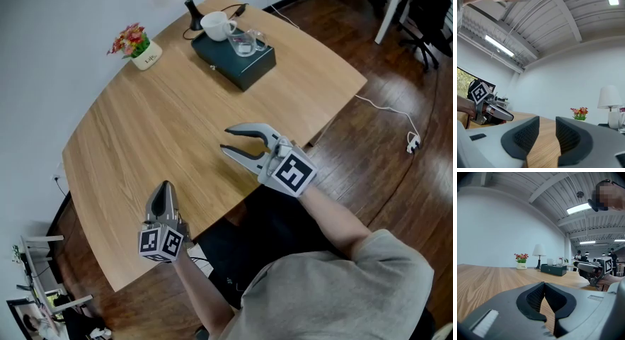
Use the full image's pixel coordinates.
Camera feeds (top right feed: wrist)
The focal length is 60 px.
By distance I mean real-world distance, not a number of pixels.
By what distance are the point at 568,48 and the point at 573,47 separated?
0.493 ft

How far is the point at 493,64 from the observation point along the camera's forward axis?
117.72 inches

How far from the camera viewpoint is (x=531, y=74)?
2573 millimetres

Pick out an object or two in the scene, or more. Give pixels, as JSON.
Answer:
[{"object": "lamp", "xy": [609, 99]}]

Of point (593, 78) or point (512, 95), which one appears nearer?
point (593, 78)

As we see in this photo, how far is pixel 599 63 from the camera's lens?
0.967m

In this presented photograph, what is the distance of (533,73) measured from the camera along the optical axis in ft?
8.166

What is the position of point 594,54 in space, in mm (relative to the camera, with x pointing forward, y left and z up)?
(1099, -1230, 697)

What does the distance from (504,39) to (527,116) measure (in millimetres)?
2570

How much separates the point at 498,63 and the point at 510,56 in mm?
766

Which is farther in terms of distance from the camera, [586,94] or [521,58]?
[521,58]

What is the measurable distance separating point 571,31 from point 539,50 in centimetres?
143.8

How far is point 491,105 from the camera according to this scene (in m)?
0.201

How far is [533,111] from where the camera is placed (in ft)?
5.649

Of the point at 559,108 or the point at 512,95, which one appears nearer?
the point at 559,108

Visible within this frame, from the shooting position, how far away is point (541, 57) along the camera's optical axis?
7.829 ft

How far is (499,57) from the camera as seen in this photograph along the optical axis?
262.6cm

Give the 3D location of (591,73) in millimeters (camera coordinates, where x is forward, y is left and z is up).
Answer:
(1044, -1010, 229)
